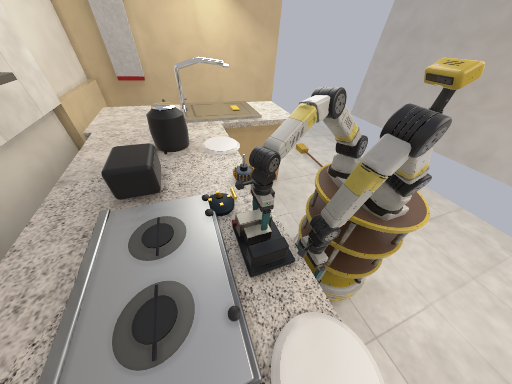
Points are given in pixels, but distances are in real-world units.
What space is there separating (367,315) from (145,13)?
3.870 metres

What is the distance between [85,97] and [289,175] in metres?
2.638

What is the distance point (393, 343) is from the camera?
47.46 inches

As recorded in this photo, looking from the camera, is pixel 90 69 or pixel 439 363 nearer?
pixel 439 363

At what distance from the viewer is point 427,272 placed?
160.8 cm

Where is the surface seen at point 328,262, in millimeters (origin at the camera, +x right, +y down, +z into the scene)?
(449, 437, 1111)

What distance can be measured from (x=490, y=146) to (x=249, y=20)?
4253mm

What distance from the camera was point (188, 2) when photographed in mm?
2254

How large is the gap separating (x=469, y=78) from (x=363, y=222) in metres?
0.629

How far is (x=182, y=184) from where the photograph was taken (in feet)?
3.205

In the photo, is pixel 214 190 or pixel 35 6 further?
pixel 35 6

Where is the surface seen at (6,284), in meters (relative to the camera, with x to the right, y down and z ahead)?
(-0.777, 0.288, 0.559)

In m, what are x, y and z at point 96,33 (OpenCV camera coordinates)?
(-1.911, -1.899, 2.148)

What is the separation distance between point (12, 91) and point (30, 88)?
0.632 ft

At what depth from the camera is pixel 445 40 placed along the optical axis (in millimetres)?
3136

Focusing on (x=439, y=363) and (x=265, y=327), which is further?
(x=439, y=363)

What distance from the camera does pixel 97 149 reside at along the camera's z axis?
1.198 metres

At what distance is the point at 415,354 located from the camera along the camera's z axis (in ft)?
3.835

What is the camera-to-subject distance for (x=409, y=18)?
3536 millimetres

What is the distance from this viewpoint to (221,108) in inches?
76.73

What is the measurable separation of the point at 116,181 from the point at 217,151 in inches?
24.23

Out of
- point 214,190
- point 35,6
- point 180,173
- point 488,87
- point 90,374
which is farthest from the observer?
point 488,87

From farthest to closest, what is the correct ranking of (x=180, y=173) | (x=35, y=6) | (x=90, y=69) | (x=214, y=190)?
(x=90, y=69) > (x=35, y=6) > (x=180, y=173) > (x=214, y=190)
